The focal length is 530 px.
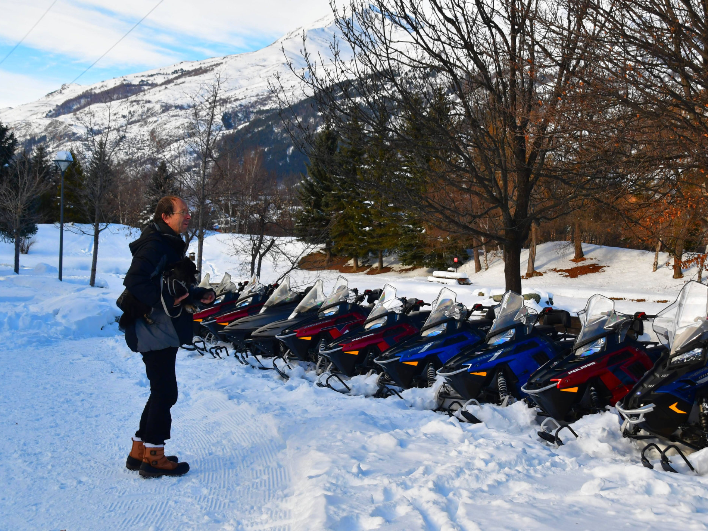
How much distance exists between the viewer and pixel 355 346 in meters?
6.50

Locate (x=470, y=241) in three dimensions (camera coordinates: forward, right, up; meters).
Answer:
(28.49, 6.20, 1.25)

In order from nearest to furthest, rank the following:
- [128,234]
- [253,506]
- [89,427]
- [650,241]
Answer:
[253,506] < [89,427] < [650,241] < [128,234]

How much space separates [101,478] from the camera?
3.54 metres

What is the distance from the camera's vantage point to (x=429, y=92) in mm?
8242

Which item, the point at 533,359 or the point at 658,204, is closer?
the point at 533,359

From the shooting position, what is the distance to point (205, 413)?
508cm

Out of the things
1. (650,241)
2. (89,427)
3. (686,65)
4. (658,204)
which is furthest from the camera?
(650,241)

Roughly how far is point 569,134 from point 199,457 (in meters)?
6.51

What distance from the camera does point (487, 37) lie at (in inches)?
312

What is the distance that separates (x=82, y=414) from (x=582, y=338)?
4.73 m

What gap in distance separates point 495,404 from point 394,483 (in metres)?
2.30

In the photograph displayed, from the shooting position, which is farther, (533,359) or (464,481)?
(533,359)

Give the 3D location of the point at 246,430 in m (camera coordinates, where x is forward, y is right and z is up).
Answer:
(4.59, -0.93, -1.42)

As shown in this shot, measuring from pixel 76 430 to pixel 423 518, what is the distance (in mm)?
3212

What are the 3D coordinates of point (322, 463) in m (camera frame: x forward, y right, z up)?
(3.58, -0.21, -1.33)

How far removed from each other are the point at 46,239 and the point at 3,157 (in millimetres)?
8723

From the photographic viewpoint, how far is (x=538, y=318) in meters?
5.88

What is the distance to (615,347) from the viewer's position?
4.87 meters

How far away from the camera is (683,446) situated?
13.2 ft

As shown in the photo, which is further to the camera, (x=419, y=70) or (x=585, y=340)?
(x=419, y=70)

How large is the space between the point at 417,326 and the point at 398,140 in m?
2.79

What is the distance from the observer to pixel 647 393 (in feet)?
12.8
